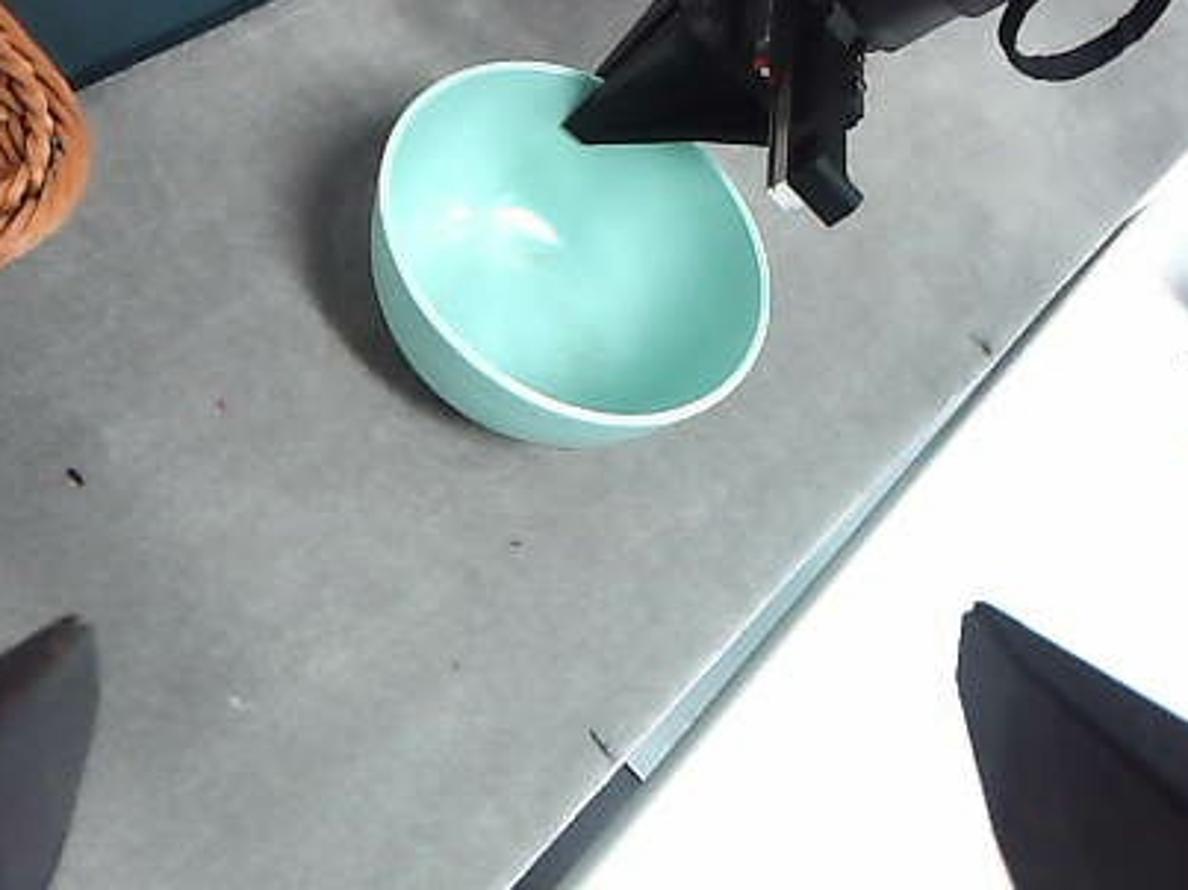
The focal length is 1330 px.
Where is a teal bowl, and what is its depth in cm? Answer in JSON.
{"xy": [573, 293], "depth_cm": 43.0}
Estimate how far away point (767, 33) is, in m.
0.358
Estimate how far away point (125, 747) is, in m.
0.325
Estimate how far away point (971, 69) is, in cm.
56.0
